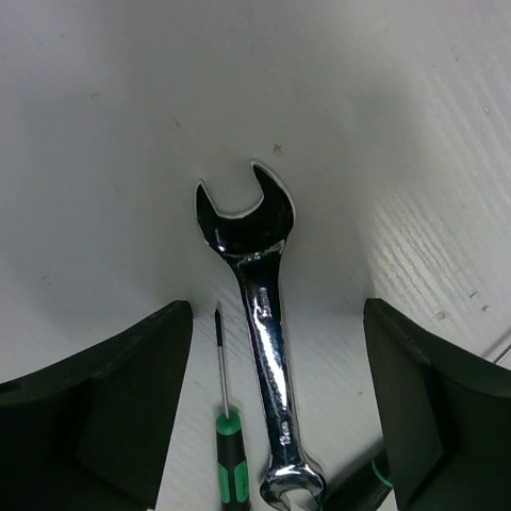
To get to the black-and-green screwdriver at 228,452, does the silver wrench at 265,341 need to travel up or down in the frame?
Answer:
Down.
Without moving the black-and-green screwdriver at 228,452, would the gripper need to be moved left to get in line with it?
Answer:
Yes.
